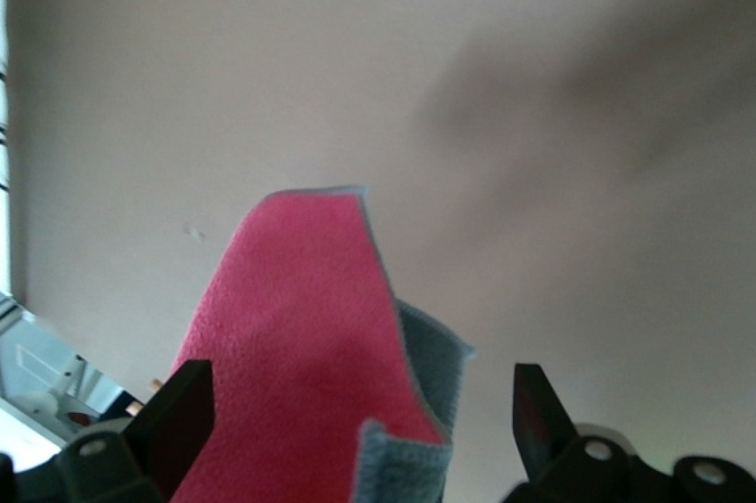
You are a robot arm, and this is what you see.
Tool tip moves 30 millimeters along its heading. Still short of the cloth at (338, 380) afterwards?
no

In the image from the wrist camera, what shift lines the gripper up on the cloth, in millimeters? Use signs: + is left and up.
(11, -9)

